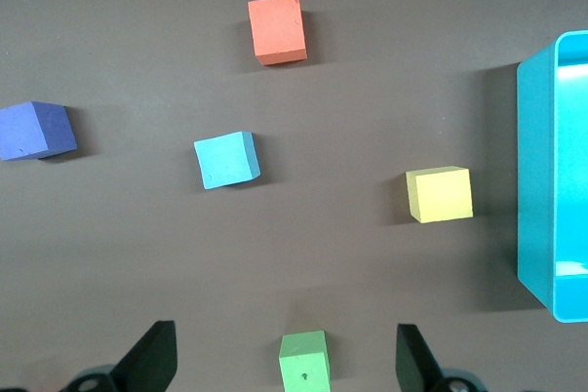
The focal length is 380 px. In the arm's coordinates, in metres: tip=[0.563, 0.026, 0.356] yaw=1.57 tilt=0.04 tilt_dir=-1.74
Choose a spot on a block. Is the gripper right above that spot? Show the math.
Block: pixel (276, 19)
Spot straight below the gripper: (314, 208)
Offset right in the image ≈ -0.040 m
Offset up in the image ≈ 0.232 m
Image right, in the arm's axes = (cos(yaw), sin(yaw)) = (cos(1.57), sin(1.57)) = (0.001, 1.000)
Image up, in the arm's axes = (-sin(yaw), cos(yaw)) = (-1.000, 0.001)
Move = offset right * image right + offset up * image up = -0.040 * (0.001, 1.000) + 0.232 * (-1.000, 0.001) = (-0.232, -0.040) m
Target = tip + move = (0.563, 0.026) + (-0.232, -0.040) = (0.331, -0.014) m
Distance to move = sqrt((-0.232)^2 + (-0.040)^2) = 0.235 m
Lined up (within 0.02 m)? 0.235 >= 0.02, so no
